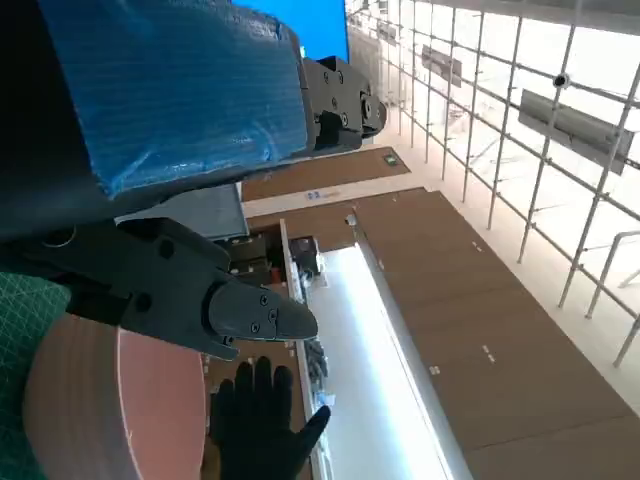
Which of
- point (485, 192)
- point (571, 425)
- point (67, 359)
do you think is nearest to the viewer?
point (67, 359)

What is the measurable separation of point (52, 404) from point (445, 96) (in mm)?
4648

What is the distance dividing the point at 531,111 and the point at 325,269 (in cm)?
213.6

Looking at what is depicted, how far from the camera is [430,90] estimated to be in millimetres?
4528

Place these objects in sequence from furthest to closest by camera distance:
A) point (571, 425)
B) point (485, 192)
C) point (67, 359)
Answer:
point (485, 192) → point (571, 425) → point (67, 359)

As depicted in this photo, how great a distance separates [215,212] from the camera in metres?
1.144

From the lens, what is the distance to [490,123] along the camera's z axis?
146.58 inches

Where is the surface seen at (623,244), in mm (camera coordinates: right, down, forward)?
(2067, 13, 2631)

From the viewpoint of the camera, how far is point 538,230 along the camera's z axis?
3.261 m

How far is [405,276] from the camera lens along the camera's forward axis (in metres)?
3.025

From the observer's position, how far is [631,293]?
102.95 inches

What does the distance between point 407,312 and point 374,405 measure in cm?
66.5

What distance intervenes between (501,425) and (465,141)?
2.975 metres

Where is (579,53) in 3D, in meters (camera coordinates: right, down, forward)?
(1.804, -1.308, 2.685)

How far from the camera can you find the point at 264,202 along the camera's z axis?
419.4cm

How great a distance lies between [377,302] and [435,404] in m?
0.984

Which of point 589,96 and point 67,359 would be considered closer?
point 67,359

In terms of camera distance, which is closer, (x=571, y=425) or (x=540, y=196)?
(x=571, y=425)

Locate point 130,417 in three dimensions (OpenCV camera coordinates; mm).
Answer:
(-153, 143, 317)

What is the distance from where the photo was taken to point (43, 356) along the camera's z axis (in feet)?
0.911

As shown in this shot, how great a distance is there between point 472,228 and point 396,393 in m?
1.676

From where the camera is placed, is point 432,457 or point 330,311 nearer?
point 432,457

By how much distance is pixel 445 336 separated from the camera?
255.9 cm
